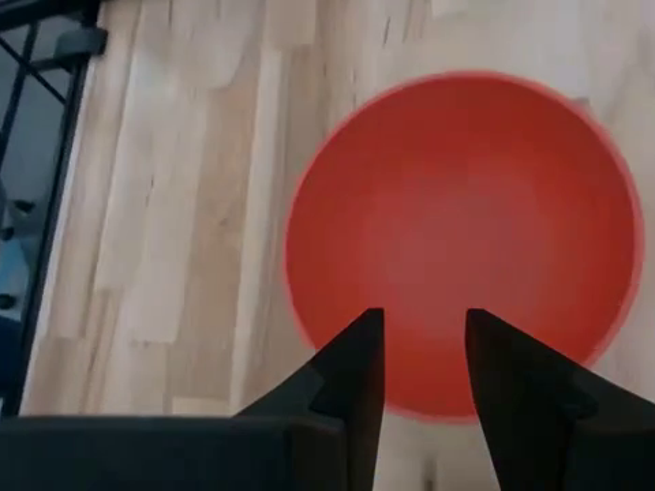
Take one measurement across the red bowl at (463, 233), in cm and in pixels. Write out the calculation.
Real size ≈ 14.6 cm
Edges: (297, 322), (619, 161)
Size in pixels = √((619 - 297)² + (322 - 161)²) = 360 px
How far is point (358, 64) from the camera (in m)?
0.306
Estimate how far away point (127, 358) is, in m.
0.309
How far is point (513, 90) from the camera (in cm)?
19.1
